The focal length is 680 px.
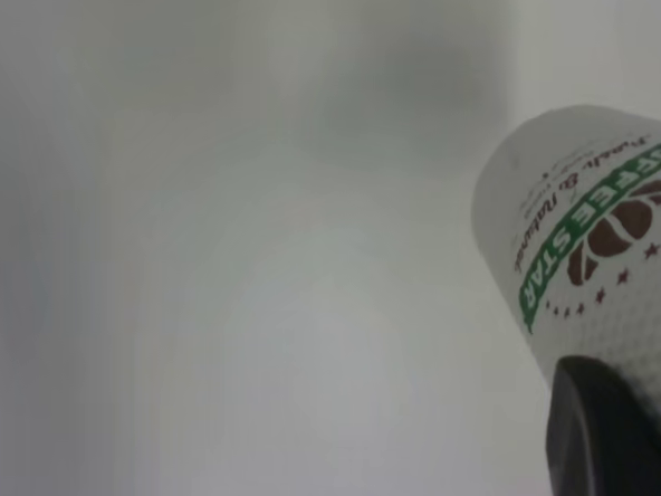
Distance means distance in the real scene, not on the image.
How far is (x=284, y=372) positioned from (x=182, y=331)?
0.05 m

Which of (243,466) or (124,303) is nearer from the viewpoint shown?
(124,303)

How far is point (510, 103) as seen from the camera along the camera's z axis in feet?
0.98

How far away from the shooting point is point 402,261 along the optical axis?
1.027ft

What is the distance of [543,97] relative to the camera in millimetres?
300

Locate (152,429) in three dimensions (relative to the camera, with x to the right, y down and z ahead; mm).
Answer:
(-81, 83, 316)

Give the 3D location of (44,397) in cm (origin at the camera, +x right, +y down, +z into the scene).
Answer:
(-12.4, 6.5, 30.1)

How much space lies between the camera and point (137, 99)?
0.27 m

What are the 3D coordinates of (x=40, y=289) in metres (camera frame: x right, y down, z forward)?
(-0.119, 0.017, 0.287)

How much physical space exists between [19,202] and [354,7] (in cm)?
15.3

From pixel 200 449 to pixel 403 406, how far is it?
3.92 inches

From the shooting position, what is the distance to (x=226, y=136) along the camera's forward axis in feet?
0.92

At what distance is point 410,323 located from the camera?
32.4 cm

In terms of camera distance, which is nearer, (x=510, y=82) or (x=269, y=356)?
(x=510, y=82)

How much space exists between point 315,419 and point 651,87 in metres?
0.22

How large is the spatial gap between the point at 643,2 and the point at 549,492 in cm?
25.1

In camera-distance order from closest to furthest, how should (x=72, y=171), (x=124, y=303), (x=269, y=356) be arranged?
(x=72, y=171) → (x=124, y=303) → (x=269, y=356)

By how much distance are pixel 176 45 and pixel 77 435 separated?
176 mm

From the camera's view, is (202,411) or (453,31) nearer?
(453,31)

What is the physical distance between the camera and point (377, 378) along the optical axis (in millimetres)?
330

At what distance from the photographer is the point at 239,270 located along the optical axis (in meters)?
0.30

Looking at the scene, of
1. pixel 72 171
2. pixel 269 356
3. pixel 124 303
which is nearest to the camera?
pixel 72 171

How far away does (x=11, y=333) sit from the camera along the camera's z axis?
29.0cm
